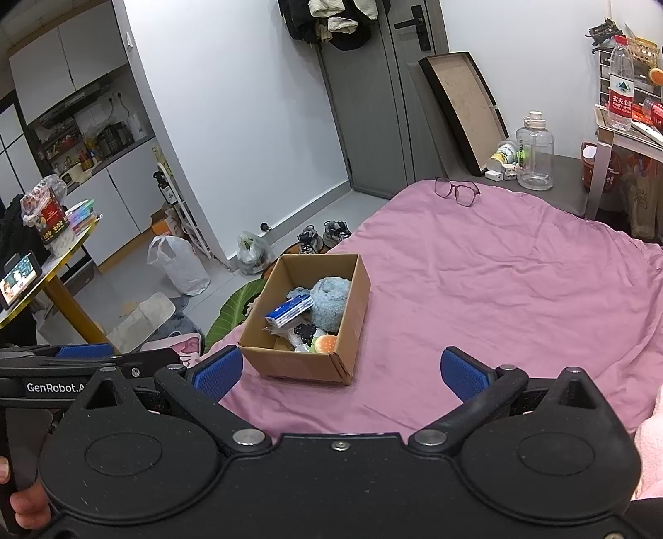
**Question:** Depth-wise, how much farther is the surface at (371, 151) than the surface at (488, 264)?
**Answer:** Something like 1.10 m.

